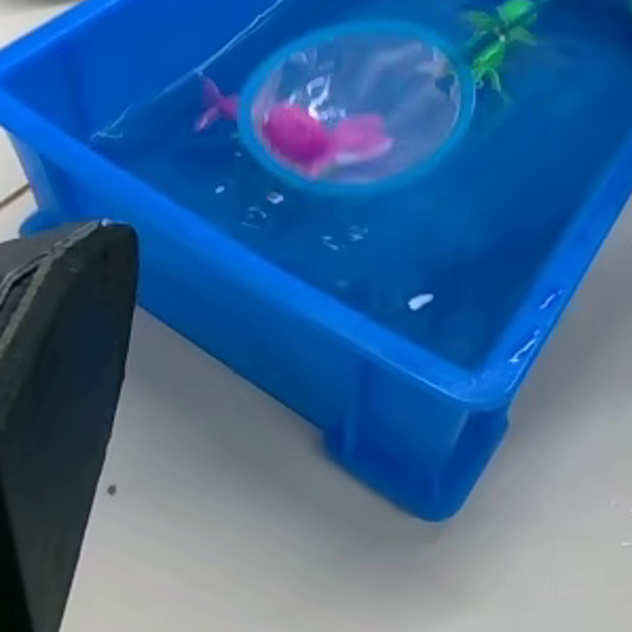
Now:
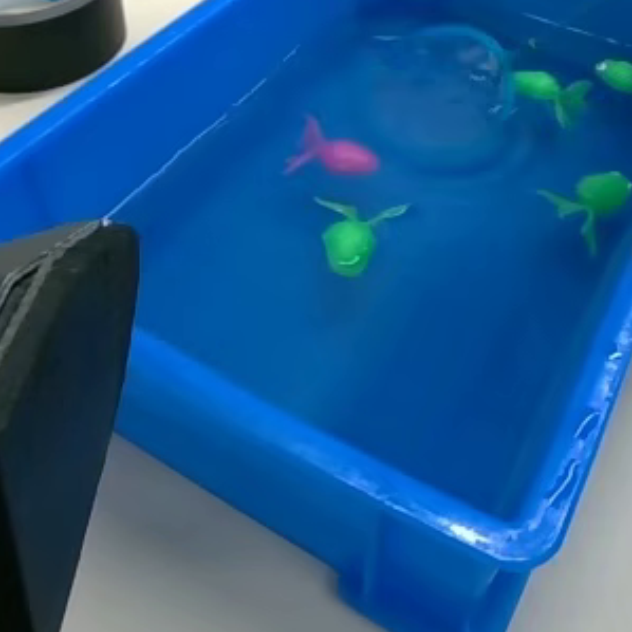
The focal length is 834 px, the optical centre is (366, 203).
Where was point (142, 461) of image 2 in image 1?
[162, 331]
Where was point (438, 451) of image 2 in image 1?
[426, 335]
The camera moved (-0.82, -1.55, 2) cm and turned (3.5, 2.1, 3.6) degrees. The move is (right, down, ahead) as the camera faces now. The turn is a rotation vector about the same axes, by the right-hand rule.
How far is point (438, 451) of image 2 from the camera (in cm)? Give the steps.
Match in image 1: (426, 335)
Lens distortion: small
Without the rotation = (426, 335) rotated by (-3.5, -2.1, -3.6) degrees = (406, 384)
Disparity in y = 384 − 451 = -67 px
Pixels from centre = 384 − 203 = 181 px
Depth = (focal length × move down − pixels from centre × move ahead) ÷ disparity = (834 × (-1.55) − 181 × 2) ÷ (-67) = (-1292.7 − 362) ÷ (-67) = -1654.7 ÷ (-67) = 24.7 cm
